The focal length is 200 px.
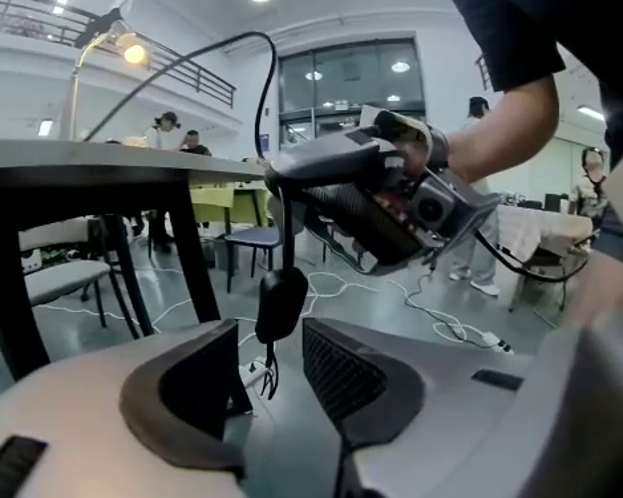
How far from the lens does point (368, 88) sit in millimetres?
3709

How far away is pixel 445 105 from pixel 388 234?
16.612ft

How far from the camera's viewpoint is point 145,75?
170.3cm

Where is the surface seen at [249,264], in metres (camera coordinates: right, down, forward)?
(-0.568, 0.155, 1.793)

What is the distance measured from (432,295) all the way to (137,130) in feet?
18.877

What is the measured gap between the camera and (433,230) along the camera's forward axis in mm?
149

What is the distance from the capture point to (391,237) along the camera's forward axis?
0.153 meters

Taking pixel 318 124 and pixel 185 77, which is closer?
pixel 185 77

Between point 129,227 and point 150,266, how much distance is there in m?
1.172

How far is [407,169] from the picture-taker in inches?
6.49

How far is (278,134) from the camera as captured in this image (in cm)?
431.8

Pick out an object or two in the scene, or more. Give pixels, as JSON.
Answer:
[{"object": "lamp", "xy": [128, 49]}, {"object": "in-line switch", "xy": [280, 303]}, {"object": "dark-legged table", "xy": [45, 165]}, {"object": "power strip", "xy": [486, 340]}]

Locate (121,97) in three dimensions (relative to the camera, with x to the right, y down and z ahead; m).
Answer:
(-2.774, -2.250, 1.660)

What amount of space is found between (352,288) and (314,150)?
1467 millimetres

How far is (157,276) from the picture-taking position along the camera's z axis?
4.547ft

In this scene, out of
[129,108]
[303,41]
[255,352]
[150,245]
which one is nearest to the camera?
[255,352]

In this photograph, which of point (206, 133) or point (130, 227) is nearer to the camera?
point (130, 227)

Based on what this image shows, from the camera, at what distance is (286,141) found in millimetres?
4472
